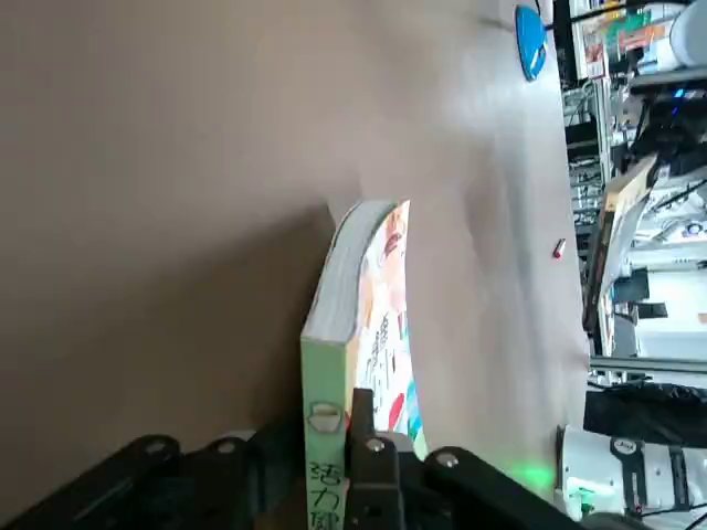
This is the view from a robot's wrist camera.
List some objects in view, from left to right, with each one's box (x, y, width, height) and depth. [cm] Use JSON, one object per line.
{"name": "black fabric", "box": [609, 437, 38, 80], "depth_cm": 83.0}
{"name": "black fabric", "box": [668, 446, 24, 65], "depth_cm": 78.2}

